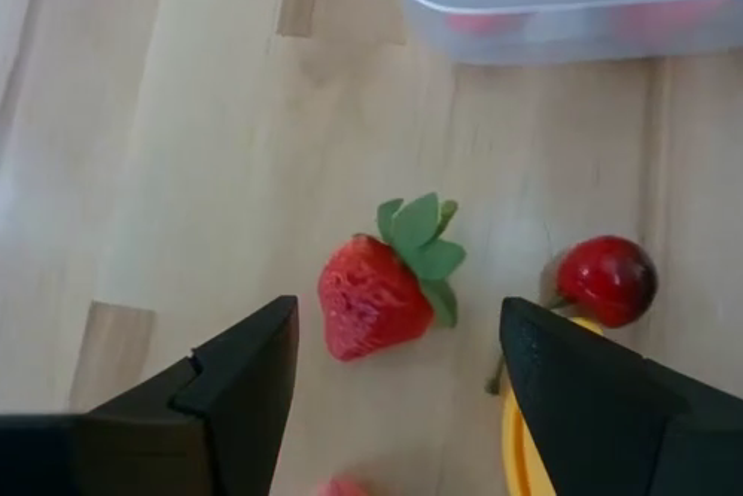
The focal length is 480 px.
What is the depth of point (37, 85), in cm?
16.9
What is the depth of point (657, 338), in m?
0.132
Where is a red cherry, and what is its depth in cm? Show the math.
Position in the image: (606, 279)
Endpoints: (587, 310), (633, 242)
Size in pixels = sqrt((633 - 587)^2 + (310 - 242)^2) = 82 px
Physical size: about 2.2 cm
Depth = focal length * physical size / size in pixels = 480 * 2.2 / 82 = 12.9 cm
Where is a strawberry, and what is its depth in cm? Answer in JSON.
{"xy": [384, 289], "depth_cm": 12.4}
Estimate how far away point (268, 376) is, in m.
0.080
